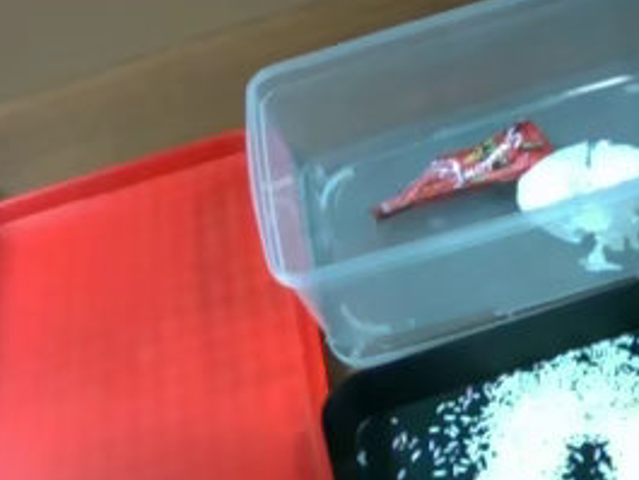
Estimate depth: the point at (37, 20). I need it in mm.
723 millimetres
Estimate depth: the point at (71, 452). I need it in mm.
521 millimetres
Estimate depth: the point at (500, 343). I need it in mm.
456 millimetres
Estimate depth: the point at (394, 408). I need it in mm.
469 millimetres
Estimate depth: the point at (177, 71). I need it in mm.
733 millimetres
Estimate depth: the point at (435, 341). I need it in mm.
480 millimetres
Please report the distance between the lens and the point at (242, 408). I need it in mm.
503 millimetres
